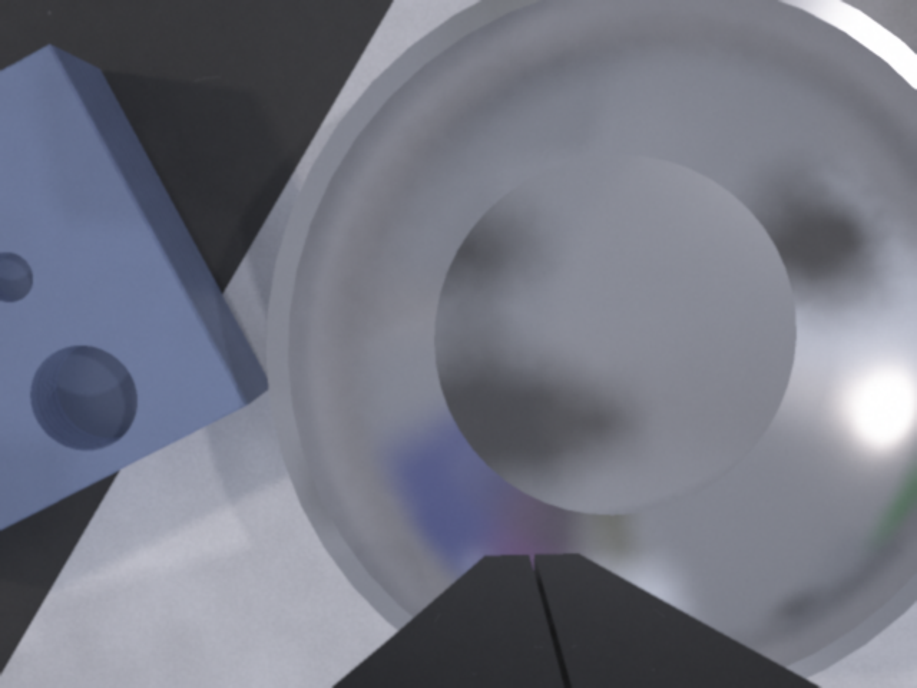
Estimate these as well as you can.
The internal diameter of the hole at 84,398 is 2.1 centimeters.
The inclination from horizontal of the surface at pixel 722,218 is 0 degrees.
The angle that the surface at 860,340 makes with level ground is 39 degrees.
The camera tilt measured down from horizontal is 83 degrees.
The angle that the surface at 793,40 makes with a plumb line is 26 degrees.
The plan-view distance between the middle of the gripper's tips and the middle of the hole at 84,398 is 8.9 centimeters.
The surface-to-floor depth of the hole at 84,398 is 1.1 centimeters.
